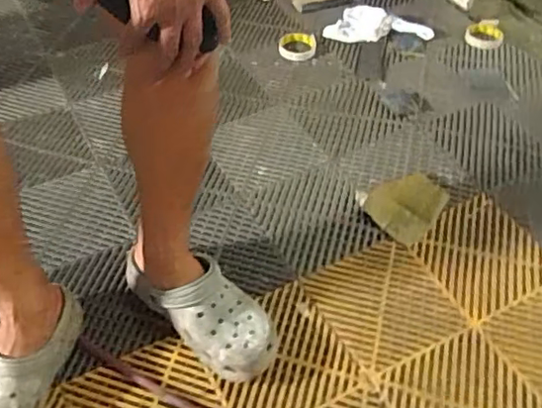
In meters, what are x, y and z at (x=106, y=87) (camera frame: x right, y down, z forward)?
(-0.363, -0.255, 1.271)

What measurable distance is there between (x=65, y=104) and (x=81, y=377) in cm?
62.7

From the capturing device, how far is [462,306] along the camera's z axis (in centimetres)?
97.2

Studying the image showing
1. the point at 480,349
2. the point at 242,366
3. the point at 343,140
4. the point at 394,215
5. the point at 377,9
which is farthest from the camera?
the point at 377,9

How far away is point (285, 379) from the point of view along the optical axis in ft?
2.865

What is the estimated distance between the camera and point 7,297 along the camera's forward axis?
0.753 m

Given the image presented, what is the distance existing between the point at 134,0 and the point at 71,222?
58.9 cm

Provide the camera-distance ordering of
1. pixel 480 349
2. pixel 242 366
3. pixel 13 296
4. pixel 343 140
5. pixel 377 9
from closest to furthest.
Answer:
pixel 13 296 < pixel 242 366 < pixel 480 349 < pixel 343 140 < pixel 377 9

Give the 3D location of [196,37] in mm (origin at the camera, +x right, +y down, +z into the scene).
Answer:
(-76, -168, 588)

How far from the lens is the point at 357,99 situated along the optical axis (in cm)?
128.5

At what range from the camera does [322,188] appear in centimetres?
112.3

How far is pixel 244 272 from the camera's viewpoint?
3.258ft

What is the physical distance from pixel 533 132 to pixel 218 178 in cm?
64.9

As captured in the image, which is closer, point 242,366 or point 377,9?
point 242,366

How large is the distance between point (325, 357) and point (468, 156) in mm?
525

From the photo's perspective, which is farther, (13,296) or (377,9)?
(377,9)

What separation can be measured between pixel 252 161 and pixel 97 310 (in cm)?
41.5

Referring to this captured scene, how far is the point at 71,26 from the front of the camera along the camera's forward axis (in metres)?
1.345

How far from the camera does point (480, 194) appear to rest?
1.118 meters

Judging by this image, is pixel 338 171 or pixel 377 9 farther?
pixel 377 9

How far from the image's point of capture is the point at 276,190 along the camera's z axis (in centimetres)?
111.2

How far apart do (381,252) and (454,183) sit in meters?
0.212

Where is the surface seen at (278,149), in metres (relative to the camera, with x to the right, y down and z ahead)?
(0.012, -0.110, 1.181)
